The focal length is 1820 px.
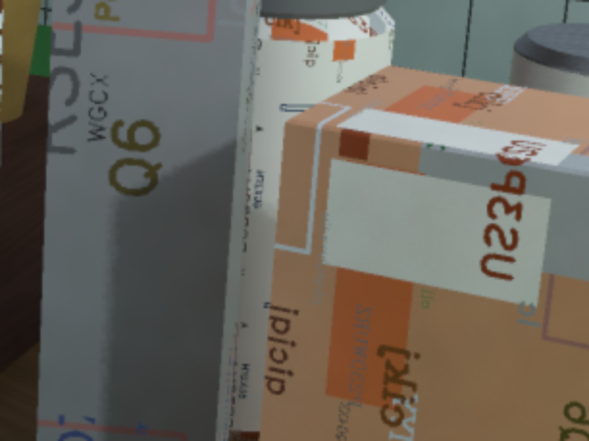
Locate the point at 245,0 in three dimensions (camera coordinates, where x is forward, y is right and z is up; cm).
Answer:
(40.8, -1.1, 4.9)

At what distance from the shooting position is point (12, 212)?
27.29 inches

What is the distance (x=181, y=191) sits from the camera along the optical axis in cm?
42.2

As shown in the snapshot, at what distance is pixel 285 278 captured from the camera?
36.7 cm

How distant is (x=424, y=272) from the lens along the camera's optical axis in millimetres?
355

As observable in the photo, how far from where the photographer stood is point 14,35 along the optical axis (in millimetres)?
801

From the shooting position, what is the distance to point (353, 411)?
1.210 feet

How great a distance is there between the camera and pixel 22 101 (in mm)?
826

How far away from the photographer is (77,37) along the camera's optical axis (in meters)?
0.41

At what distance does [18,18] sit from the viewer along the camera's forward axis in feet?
2.62
